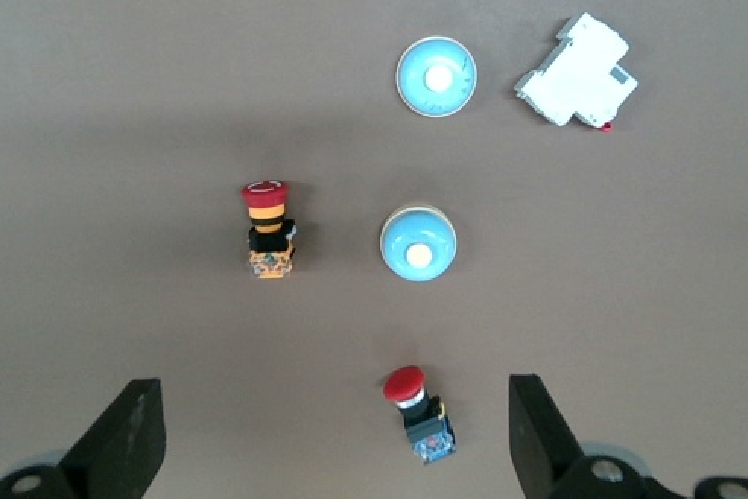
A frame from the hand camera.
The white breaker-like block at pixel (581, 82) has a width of 8.0 centimetres.
